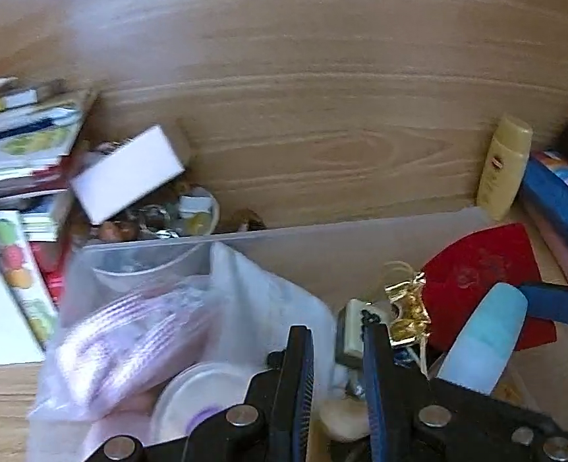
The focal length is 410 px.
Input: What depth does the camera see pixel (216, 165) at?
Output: Around 12.7in
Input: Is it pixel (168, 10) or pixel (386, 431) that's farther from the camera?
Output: Pixel (168, 10)
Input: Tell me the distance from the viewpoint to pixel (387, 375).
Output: Around 3.6in
